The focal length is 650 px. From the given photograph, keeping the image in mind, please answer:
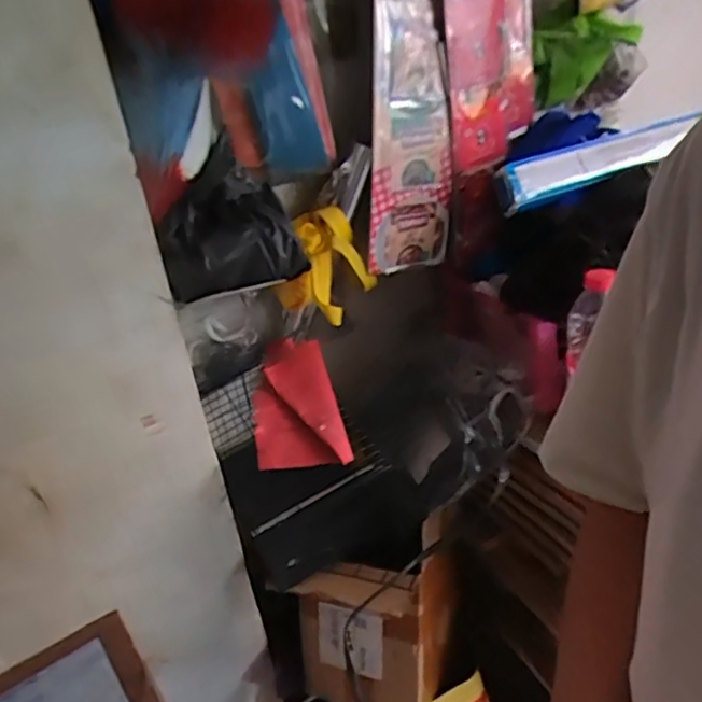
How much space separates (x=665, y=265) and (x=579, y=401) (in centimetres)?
11.3

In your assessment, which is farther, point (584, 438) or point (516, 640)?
point (516, 640)

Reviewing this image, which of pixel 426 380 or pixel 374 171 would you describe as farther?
pixel 426 380

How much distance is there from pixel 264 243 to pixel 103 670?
0.44 m

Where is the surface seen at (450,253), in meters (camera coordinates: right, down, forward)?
(0.146, -0.143, 0.957)

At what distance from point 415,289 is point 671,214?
693mm

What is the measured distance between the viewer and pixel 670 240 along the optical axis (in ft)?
1.01

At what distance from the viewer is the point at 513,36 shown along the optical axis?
0.91m

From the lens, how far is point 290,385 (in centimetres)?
86.3

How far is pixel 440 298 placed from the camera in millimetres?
989

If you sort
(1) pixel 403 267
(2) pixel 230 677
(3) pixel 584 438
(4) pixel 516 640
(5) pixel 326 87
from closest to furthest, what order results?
(3) pixel 584 438, (5) pixel 326 87, (1) pixel 403 267, (2) pixel 230 677, (4) pixel 516 640

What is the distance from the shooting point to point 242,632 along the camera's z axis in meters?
0.99

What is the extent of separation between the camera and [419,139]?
881mm

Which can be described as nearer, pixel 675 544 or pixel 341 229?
pixel 675 544

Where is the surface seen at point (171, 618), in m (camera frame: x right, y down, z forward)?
(-0.245, 0.365, 0.889)

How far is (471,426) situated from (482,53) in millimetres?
504

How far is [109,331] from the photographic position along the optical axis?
0.66m

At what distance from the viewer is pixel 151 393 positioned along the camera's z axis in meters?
0.71

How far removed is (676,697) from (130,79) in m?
0.60

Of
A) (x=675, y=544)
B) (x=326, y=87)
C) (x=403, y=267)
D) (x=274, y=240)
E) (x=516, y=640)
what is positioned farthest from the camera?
(x=516, y=640)

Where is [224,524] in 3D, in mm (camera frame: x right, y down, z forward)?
(-171, 235, 879)

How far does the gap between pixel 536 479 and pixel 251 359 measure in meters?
0.41

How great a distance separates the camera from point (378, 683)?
935mm
